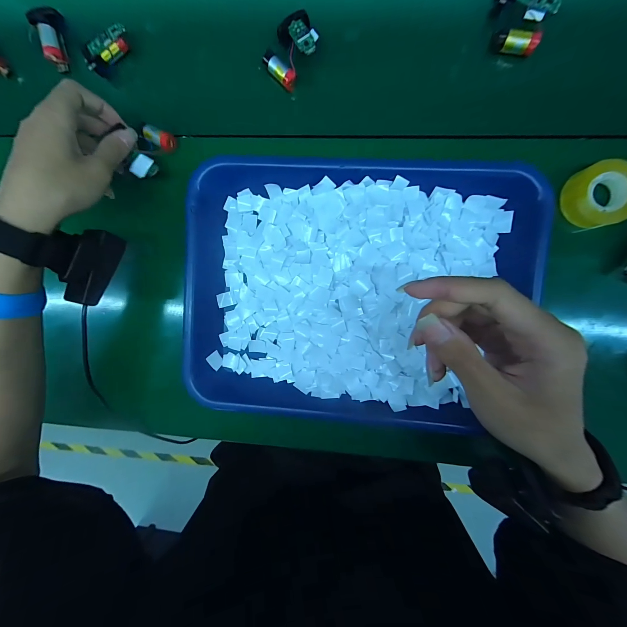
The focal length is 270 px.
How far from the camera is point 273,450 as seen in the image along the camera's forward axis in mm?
352

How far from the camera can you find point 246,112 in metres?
0.33

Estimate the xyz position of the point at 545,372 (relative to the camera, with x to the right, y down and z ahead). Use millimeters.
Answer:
(118, 30, 139)

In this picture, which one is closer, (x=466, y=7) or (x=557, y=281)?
(x=466, y=7)

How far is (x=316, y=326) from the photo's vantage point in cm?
28.1

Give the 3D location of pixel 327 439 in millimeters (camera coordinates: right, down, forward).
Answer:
(16, 145, 314)

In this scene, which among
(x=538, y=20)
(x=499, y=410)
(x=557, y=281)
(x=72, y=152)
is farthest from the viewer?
(x=557, y=281)

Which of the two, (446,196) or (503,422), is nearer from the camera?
(503,422)

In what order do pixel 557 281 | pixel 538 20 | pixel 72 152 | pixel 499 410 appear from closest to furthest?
pixel 499 410, pixel 72 152, pixel 538 20, pixel 557 281

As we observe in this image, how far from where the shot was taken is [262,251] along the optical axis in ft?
0.95

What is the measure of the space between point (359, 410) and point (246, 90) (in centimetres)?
39.5

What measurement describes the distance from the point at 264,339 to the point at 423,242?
191 mm

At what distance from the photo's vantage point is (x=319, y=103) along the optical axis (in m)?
0.32

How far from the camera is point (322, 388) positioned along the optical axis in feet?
0.93

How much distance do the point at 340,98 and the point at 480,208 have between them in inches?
7.94

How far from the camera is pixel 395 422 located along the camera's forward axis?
0.29m

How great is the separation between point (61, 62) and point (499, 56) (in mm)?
455

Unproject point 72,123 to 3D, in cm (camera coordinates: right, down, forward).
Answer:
(-19.9, -15.6, 22.1)

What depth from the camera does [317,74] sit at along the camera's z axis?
0.984ft

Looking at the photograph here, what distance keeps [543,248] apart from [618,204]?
9.1cm

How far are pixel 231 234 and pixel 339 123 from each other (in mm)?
190

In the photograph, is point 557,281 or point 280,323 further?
point 557,281

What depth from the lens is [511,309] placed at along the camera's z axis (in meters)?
0.14
